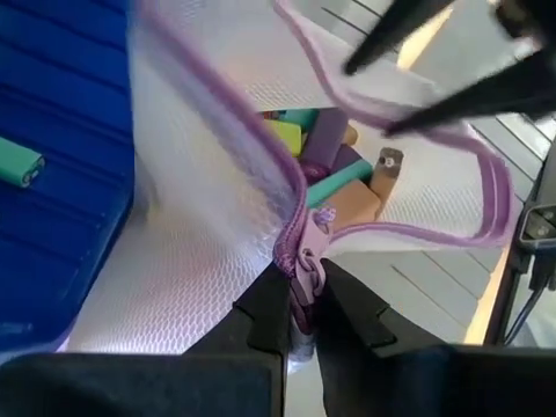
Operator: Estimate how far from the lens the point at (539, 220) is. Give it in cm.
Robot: Somewhere near 39.1cm.
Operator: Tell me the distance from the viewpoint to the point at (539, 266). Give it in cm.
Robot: I'd estimate 37.7cm.
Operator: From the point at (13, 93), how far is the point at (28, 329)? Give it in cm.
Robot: My estimate is 16.7cm.
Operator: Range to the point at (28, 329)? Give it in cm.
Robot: I'd estimate 22.8cm.
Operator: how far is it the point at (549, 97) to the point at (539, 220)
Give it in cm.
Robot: Looks like 27.3cm.
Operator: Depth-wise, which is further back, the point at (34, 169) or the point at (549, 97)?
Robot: The point at (34, 169) sits farther back.
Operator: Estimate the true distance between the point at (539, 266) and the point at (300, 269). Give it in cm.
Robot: Approximately 37.7cm.
